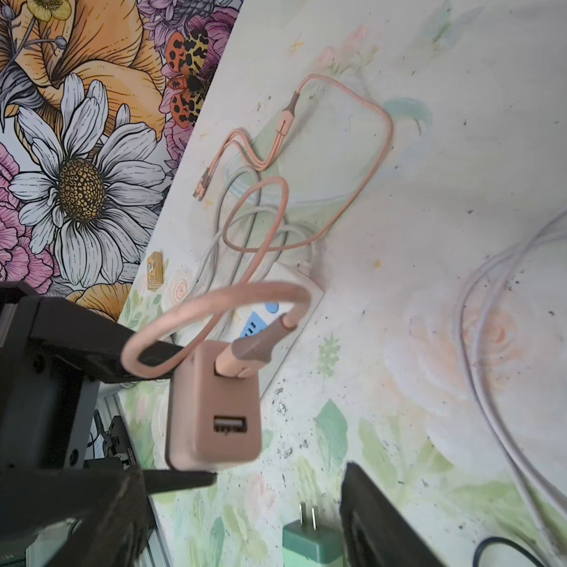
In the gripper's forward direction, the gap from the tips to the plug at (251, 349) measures 0.021 m.
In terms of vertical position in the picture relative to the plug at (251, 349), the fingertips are further down.
